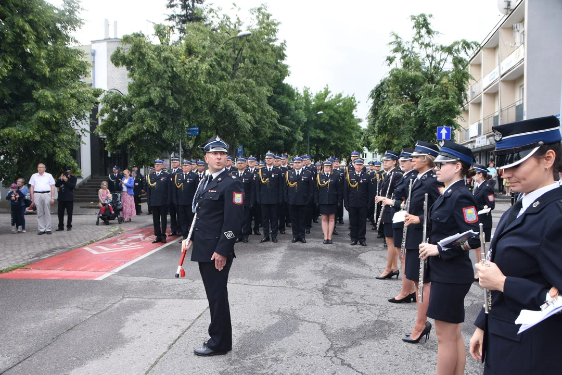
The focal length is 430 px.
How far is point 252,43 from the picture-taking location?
2717cm

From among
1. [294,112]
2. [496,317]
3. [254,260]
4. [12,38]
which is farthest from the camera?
[294,112]

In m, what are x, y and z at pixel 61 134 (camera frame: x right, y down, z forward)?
(-6.42, -1.54, 12.54)

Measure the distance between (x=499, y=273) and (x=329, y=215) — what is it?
9.10 meters

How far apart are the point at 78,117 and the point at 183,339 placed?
11.0 meters

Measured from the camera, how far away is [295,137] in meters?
38.8

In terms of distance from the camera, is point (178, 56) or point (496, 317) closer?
point (496, 317)

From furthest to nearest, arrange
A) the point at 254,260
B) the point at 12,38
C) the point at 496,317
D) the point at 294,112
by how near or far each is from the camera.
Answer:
the point at 294,112
the point at 12,38
the point at 254,260
the point at 496,317

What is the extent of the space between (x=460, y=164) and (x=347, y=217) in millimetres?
14431

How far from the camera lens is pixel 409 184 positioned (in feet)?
18.7

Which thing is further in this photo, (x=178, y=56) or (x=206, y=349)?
(x=178, y=56)

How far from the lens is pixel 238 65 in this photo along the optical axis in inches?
1077

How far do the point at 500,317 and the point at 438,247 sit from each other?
110 cm

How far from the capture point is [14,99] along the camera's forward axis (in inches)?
492

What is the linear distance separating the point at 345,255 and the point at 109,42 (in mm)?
26118

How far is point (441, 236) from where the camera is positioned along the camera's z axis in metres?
3.48

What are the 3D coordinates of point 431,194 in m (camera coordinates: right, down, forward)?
(1.62, 0.08, 4.62)

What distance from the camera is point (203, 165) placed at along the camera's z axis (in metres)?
14.0

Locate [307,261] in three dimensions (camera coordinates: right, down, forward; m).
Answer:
(0.55, 1.50, 8.77)

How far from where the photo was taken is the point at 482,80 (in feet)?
108

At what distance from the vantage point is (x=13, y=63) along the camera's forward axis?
1171 cm

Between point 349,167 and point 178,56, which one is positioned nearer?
point 349,167

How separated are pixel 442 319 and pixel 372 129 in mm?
19659
